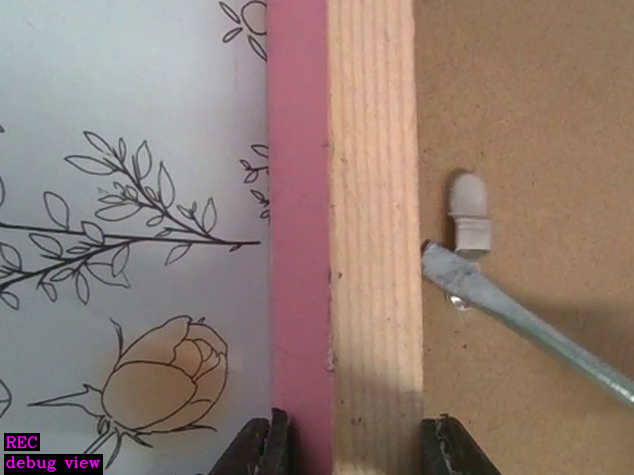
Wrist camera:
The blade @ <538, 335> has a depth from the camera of 11.5 centimeters.
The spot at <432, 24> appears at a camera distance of 11.0 centimeters.
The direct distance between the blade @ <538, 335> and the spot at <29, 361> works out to 8.4 centimeters.
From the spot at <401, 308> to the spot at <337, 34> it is 3.9 centimeters.
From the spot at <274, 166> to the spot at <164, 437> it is 4.4 centimeters.
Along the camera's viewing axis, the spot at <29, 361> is 8.6 centimeters out.
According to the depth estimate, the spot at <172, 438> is 9.5 centimeters from the camera.
